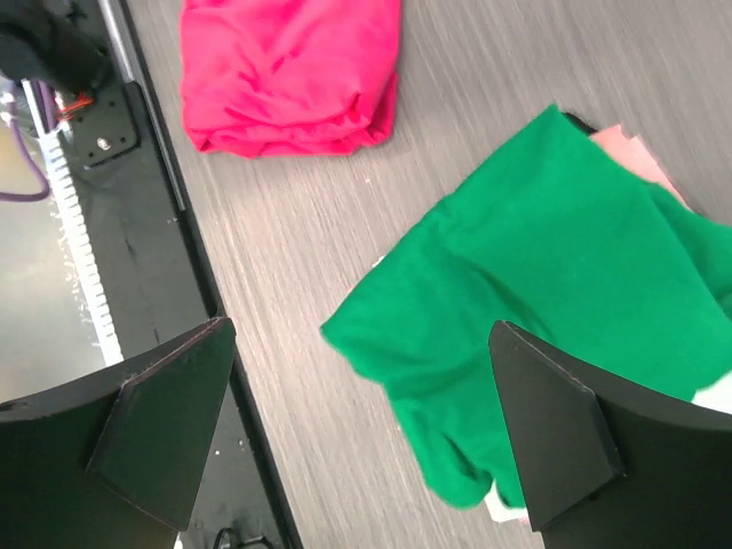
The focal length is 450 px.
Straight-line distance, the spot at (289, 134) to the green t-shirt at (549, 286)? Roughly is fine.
about 10 in
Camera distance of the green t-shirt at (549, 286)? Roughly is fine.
about 11 in
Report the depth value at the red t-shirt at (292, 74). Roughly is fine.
about 15 in
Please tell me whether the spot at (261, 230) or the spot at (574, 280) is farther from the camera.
the spot at (261, 230)
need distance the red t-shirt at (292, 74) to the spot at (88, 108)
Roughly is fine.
about 9 in
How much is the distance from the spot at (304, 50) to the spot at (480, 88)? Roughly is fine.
about 6 in
